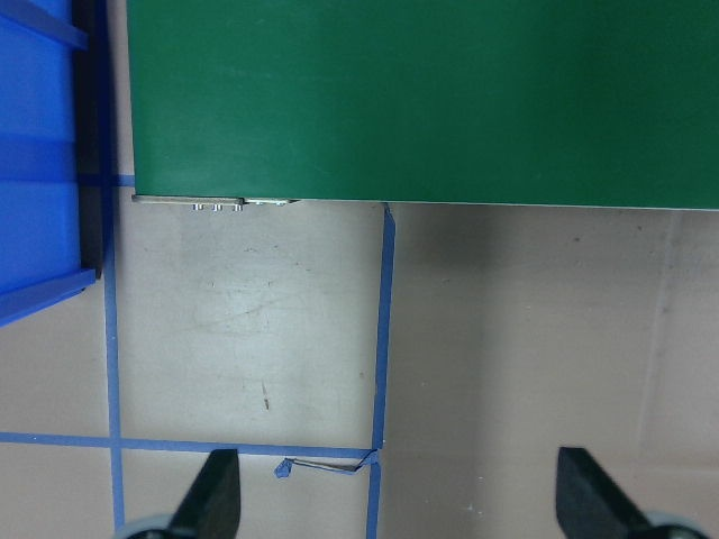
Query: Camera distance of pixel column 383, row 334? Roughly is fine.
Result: The depth is 46 centimeters.
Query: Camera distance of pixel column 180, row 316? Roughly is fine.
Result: The depth is 46 centimeters.
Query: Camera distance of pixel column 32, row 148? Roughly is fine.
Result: The depth is 37 centimeters.
